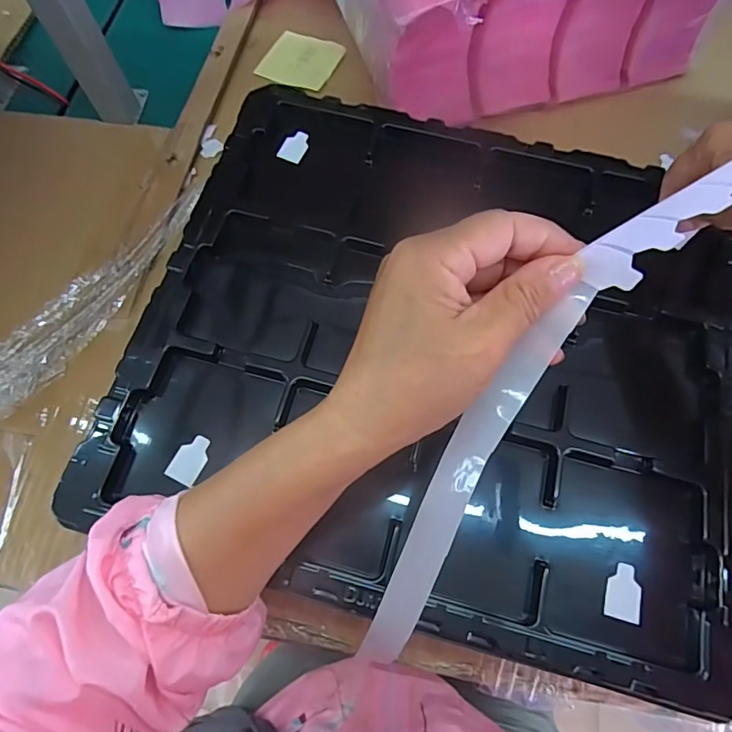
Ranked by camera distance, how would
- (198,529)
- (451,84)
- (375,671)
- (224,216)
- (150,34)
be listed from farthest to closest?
1. (150,34)
2. (451,84)
3. (375,671)
4. (224,216)
5. (198,529)

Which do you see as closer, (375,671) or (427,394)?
(427,394)

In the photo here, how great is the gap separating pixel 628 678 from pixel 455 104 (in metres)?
0.467

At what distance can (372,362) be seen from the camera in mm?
183

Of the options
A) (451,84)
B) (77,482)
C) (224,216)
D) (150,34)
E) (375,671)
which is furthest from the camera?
(150,34)

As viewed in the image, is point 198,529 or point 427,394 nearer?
point 427,394

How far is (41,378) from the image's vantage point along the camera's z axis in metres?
0.372

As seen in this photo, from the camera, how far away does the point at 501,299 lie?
19.0cm

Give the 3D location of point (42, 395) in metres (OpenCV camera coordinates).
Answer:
(-0.246, 0.023, 0.372)

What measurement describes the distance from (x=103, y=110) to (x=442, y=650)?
0.556 meters

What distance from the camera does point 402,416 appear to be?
0.180m

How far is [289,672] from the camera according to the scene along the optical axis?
1.452 feet

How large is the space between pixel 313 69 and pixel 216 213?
275mm

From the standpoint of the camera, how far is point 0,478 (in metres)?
0.359

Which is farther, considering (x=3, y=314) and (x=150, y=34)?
(x=150, y=34)

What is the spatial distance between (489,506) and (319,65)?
47.6 cm

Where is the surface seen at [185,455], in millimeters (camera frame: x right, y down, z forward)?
(-106, 52, 287)

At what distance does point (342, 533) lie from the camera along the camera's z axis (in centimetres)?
38.2

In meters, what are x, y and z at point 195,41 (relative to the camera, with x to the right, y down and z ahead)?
(-0.194, -0.369, 0.556)

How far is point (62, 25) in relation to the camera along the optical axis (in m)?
0.401

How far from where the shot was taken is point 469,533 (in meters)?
0.273

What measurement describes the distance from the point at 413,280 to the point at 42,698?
0.721ft

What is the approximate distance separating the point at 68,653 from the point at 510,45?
1.752ft
